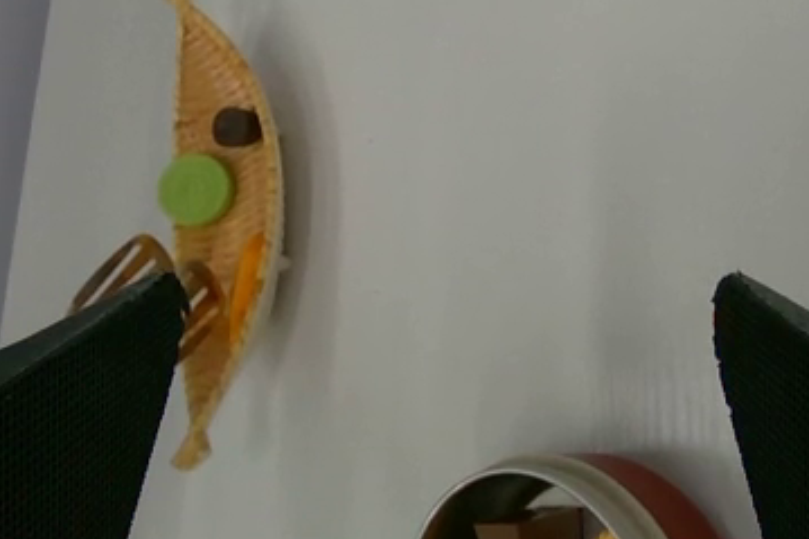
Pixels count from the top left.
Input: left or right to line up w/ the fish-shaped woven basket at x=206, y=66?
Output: left
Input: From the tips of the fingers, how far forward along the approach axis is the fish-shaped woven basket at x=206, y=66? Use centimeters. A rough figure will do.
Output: roughly 31 cm
